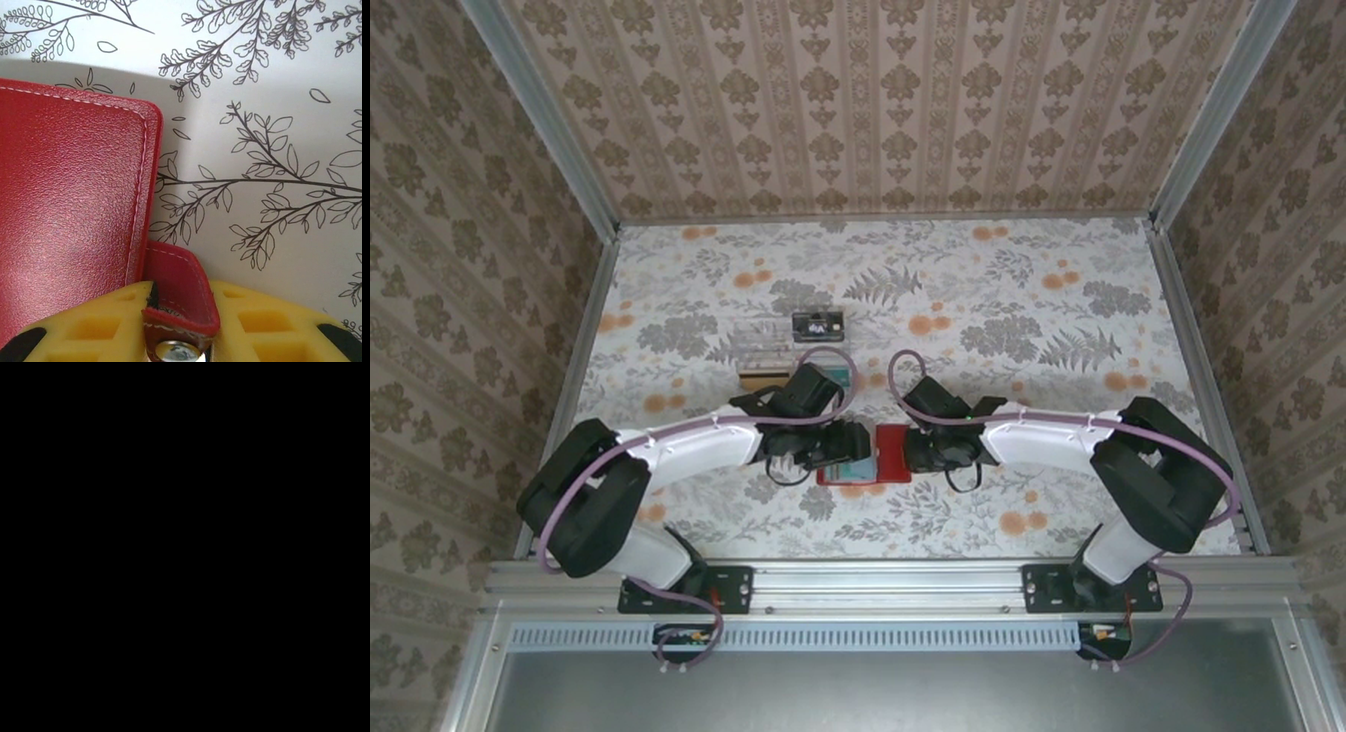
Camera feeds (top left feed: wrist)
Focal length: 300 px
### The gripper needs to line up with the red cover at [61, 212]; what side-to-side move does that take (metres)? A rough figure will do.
left by 0.03m

